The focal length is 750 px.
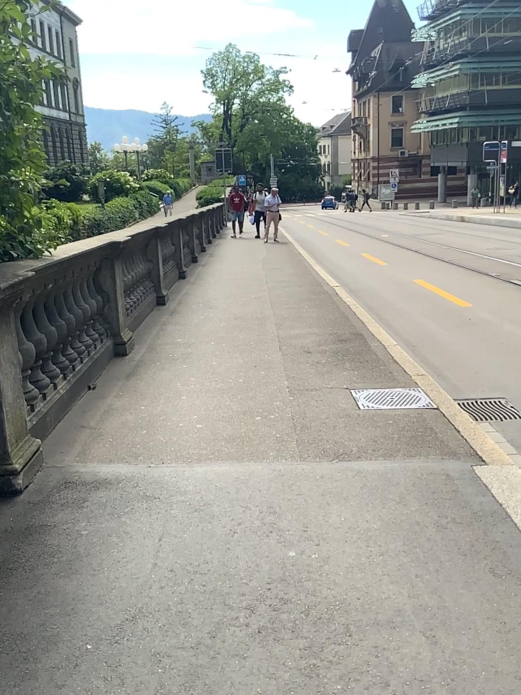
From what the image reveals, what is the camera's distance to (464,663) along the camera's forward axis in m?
2.39

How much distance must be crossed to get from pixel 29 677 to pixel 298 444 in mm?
2367

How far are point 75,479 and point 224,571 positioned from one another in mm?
1262

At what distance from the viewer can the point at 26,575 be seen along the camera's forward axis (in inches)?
115

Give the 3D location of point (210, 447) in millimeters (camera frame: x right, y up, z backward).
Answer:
(-293, -580, -4356)

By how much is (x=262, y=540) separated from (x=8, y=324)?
5.28 feet

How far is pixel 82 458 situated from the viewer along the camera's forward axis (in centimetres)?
420

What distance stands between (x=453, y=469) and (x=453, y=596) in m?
1.28

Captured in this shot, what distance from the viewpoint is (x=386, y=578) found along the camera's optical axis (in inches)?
115

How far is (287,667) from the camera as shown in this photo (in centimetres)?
237

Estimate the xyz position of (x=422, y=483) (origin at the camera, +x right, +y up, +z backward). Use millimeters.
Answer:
(815, -685, -3829)

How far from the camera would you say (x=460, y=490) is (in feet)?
12.3

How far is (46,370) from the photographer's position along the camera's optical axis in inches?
186

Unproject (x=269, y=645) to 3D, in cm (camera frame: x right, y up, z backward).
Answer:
(3, -97, -248)

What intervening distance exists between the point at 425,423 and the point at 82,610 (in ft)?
9.05

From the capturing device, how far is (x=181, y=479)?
390 cm

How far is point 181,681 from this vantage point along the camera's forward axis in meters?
2.30
